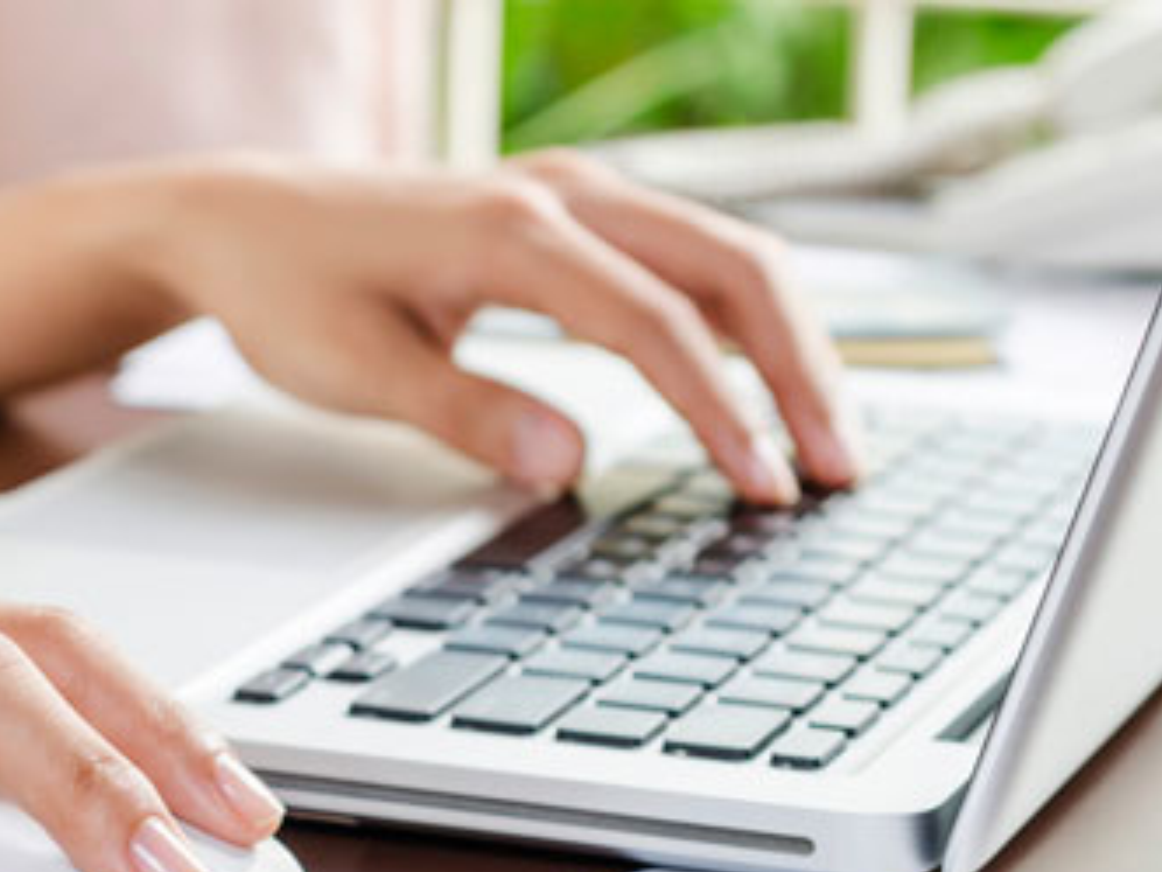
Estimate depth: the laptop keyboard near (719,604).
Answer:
Approximately 31.9 in
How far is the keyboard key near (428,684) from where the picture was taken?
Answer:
Approximately 29.4 in
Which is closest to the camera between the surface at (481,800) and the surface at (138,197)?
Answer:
The surface at (481,800)
